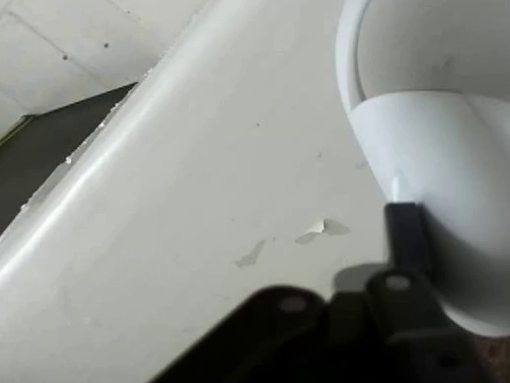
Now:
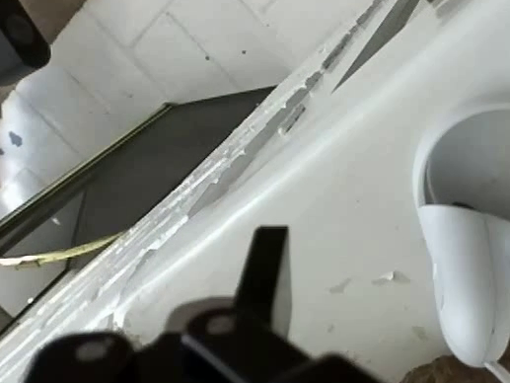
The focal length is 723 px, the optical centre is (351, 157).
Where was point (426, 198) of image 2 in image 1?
[360, 95]
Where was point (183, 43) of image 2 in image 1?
[35, 45]
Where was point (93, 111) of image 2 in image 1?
out of view
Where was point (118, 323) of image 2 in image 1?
out of view
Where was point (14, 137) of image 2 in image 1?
out of view
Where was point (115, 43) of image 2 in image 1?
out of view
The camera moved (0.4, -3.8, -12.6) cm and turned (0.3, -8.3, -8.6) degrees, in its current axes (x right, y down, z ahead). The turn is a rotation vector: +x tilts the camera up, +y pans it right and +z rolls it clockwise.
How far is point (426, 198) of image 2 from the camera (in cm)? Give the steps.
In image 1: (360, 95)
Lens distortion: small
With the camera's turn undone = (360, 95) rotated by (-0.3, 8.3, 8.6) degrees = (474, 108)
Shift in y = 108 - 198 = -90 px
Pixels from centre = 108 - 157 = -49 px
Depth = (focal length * move down - pixels from centre * move ahead) / shift = (723 * (-3.8) - (-49) * (-12.6)) / (-90) = (-2747.4 - 617.4) / (-90) = -3364.8 / (-90) = 37.4 cm
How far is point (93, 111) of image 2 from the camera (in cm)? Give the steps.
In image 1: out of view, so can't triangulate
Depth by eye ≈ 189.9 cm
